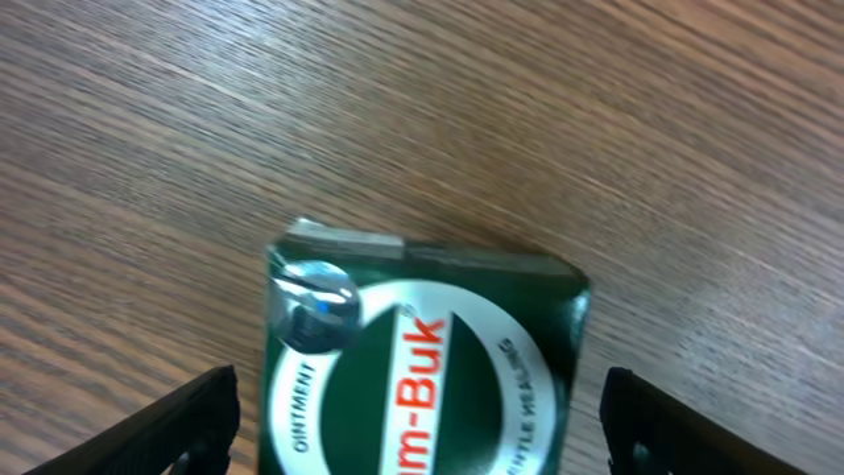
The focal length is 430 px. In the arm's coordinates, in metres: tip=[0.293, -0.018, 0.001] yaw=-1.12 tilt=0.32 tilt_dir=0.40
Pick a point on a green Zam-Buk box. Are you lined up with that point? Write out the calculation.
Green Zam-Buk box: at (426, 331)
Spot straight below the gripper: (418, 389)
Offset right in the picture ≈ 0.001 m
Offset up in the picture ≈ 0.018 m
Picture right, in the arm's axes = (cos(yaw), sin(yaw)) = (cos(-1.12), sin(-1.12)) = (0.436, -0.900)
Picture up, in the arm's axes = (-sin(yaw), cos(yaw)) = (0.900, 0.436)
Move = offset right × picture right + offset up × picture up = 0.001 × (0.436, -0.900) + 0.018 × (0.900, 0.436) = (0.017, 0.007) m
Target = tip + move = (0.293, -0.018) + (0.017, 0.007) = (0.310, -0.011) m
Length of the move = √(0.017² + 0.007²) = 0.018 m
Lined up (within 0.02 m)? 0.018 < 0.02, so yes
